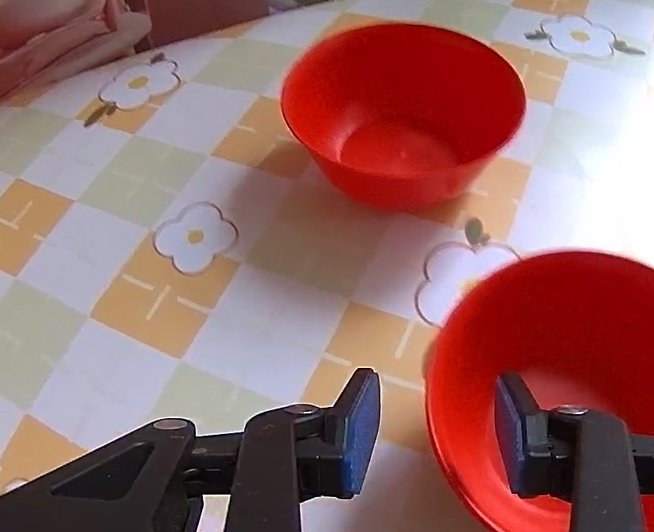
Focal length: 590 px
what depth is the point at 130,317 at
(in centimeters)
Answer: Approx. 27.6 cm
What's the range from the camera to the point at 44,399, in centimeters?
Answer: Approx. 25.3 cm
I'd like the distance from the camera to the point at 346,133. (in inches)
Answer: Approx. 12.8 in
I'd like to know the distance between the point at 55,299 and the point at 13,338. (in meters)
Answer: Approx. 0.031 m
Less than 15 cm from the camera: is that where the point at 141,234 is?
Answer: No
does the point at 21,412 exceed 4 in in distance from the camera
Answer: Yes
